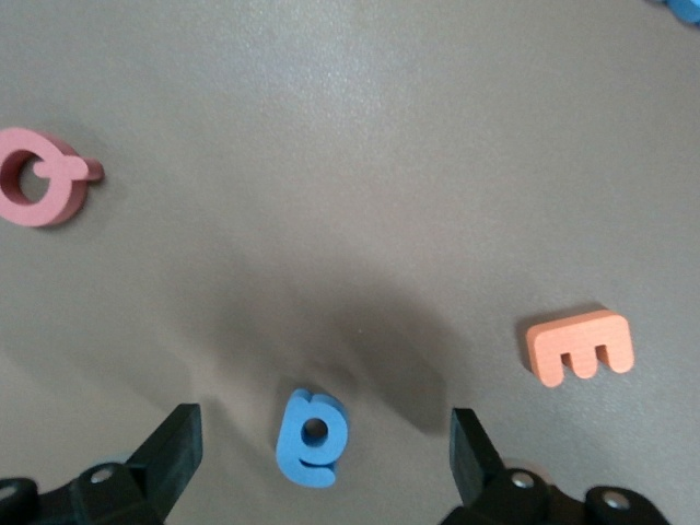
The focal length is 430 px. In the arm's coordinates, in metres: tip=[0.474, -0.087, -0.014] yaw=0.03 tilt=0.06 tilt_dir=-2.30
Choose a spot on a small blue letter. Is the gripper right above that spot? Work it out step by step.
Small blue letter: pixel (307, 456)
Where the gripper would land: (326, 427)
Gap right in the picture ≈ -0.005 m
Gap up in the picture ≈ -0.004 m
Picture right, in the arm's axes = (cos(yaw), sin(yaw)) = (cos(0.03), sin(0.03)) = (1.000, 0.030)
Picture up, in the arm's axes = (-sin(yaw), cos(yaw)) = (-0.030, 1.000)
Move = gap right × picture right + gap up × picture up = -0.005 × (1.000, 0.030) + (-0.004) × (-0.030, 1.000) = (-0.005, -0.004) m
New position = tip + move = (0.474, -0.087) + (-0.005, -0.004) = (0.469, -0.091) m
Length of the move = √((-0.005)² + (-0.004)²) = 0.006 m
Lined up (within 0.02 m)? 0.006 < 0.02, so yes
